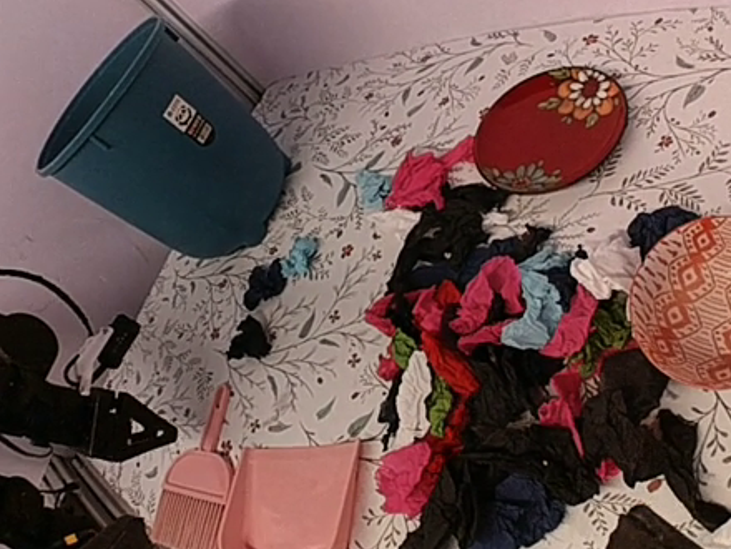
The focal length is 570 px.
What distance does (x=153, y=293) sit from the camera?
33.33 inches

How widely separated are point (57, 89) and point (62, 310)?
1.142ft

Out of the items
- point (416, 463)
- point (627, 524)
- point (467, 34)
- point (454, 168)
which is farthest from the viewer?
point (467, 34)

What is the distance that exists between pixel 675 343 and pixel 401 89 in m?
0.497

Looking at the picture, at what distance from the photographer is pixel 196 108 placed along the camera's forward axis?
604 millimetres

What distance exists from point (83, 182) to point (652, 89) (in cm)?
60.5

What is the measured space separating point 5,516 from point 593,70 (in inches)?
31.99

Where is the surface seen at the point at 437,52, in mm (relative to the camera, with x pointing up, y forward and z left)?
(292, 706, -95)

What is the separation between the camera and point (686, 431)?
313mm

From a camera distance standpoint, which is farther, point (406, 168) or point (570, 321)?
point (406, 168)

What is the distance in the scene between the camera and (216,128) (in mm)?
630

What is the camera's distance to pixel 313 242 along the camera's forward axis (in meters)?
0.649

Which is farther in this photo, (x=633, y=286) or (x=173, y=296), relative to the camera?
(x=173, y=296)

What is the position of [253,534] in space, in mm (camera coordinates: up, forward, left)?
(-245, 490, 106)

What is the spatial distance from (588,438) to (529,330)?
3.58 inches

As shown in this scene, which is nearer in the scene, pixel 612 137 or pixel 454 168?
pixel 612 137

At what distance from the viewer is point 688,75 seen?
44.5 cm

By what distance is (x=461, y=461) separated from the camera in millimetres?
394

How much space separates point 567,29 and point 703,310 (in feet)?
1.262

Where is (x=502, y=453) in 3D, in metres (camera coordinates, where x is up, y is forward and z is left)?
(-0.121, 0.363, -0.092)

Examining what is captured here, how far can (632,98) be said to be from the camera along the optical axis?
1.562 ft

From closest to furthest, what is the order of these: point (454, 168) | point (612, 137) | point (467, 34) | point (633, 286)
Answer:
point (633, 286) < point (612, 137) < point (454, 168) < point (467, 34)

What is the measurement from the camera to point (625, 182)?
440 mm
